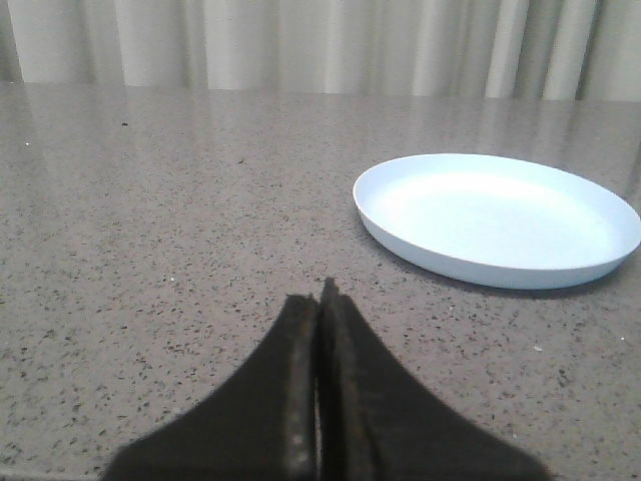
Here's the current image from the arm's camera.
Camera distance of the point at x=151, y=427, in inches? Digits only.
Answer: 7.3
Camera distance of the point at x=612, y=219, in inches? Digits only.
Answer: 13.2
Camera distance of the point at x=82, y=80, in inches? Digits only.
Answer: 30.2
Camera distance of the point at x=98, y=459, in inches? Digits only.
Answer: 6.8
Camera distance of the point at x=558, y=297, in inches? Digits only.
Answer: 10.6
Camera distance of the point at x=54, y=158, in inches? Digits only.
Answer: 17.7
